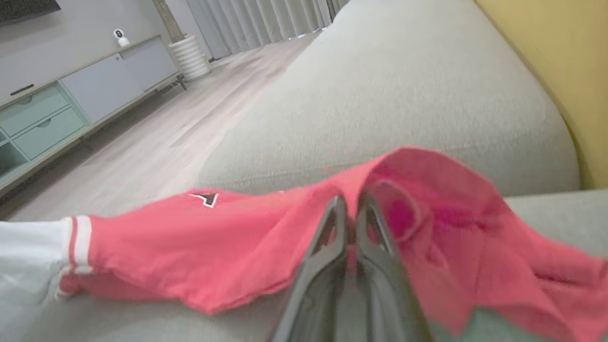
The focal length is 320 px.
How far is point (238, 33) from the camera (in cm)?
360.4
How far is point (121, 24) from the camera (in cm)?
266.4
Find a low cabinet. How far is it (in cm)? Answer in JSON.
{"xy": [31, 116], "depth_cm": 174.0}
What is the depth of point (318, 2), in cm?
323.8
